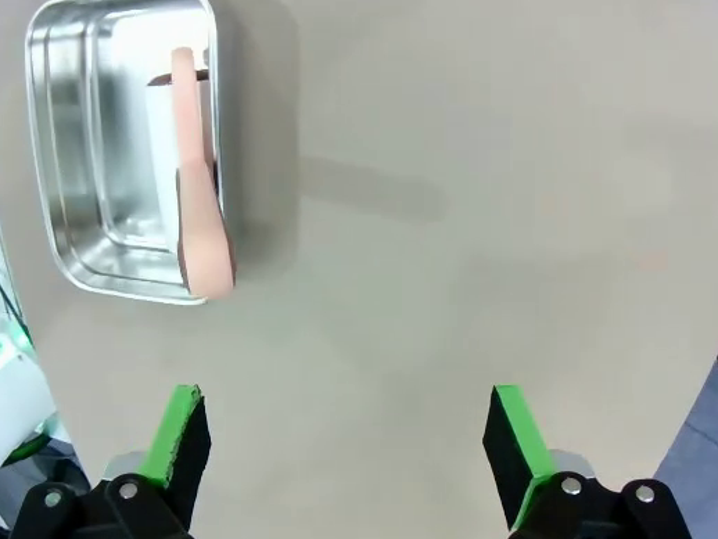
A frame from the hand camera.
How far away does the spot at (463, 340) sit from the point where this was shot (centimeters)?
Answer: 34 cm from the camera.
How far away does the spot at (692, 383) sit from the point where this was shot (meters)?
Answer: The spot at (692, 383) sits about 0.33 m away.
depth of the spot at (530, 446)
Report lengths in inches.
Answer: It's about 4 in away.
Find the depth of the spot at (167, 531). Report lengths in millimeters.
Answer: The depth is 78 mm.
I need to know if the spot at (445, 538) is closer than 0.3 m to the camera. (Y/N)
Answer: N
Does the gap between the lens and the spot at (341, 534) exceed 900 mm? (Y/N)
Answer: N
